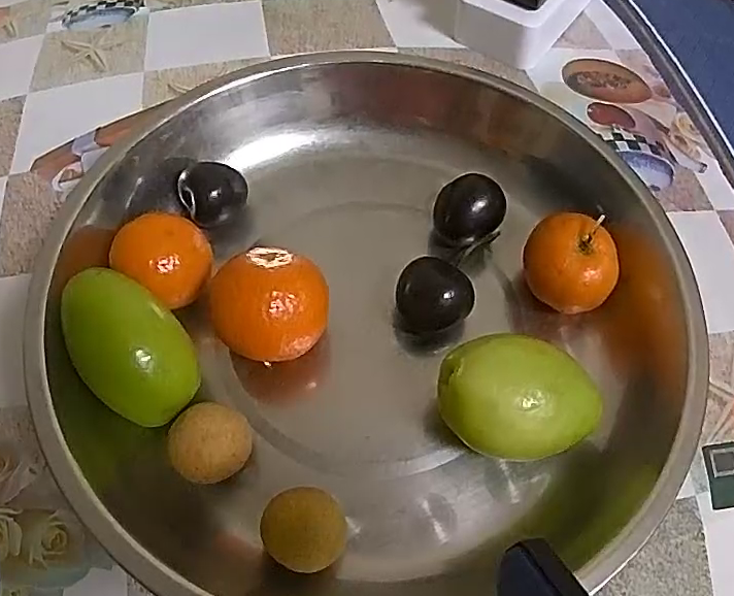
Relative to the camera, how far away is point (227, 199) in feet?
0.790

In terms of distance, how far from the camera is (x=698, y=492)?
0.657ft

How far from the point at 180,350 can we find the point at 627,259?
6.60 inches

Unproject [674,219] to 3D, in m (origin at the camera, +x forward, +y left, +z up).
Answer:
(0.267, -0.143, 0.039)

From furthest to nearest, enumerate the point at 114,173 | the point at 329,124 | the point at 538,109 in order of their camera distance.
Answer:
1. the point at 329,124
2. the point at 538,109
3. the point at 114,173

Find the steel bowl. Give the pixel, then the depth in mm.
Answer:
(675, 320), 206 mm

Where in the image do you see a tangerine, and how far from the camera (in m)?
[270, 304], 0.197 m

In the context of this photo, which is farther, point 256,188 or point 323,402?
point 256,188

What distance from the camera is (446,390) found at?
0.189 m

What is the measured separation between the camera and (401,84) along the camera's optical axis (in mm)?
266

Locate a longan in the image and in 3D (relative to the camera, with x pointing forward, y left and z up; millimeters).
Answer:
[301, 528], at (173, 18, -66)

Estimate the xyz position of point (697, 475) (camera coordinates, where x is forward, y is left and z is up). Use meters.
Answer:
(0.204, -0.124, -0.060)

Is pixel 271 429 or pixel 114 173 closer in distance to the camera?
pixel 271 429

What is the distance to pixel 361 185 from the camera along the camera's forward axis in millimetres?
265

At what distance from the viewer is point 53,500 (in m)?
0.188

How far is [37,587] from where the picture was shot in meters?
0.171

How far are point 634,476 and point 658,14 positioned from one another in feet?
1.075

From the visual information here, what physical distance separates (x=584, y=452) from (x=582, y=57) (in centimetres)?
23.2

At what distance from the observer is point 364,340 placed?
228 millimetres

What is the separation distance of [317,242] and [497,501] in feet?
0.392

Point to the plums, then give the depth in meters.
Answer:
[435,296], 0.217 meters
